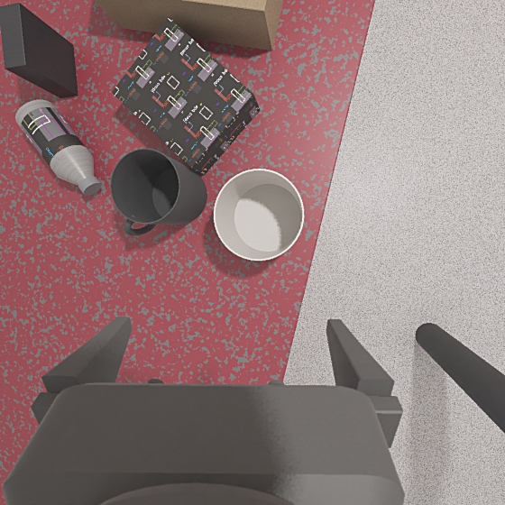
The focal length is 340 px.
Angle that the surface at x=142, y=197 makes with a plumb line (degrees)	1
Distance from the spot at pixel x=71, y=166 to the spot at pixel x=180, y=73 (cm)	21
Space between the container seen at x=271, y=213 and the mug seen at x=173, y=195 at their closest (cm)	4
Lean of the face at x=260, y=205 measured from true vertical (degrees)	90
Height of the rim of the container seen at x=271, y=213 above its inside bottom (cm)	10
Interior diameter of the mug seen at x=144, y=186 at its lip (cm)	9
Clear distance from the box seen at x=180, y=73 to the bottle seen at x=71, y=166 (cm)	9
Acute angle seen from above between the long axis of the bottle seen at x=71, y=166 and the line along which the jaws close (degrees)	51
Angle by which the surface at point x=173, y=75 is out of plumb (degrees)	90
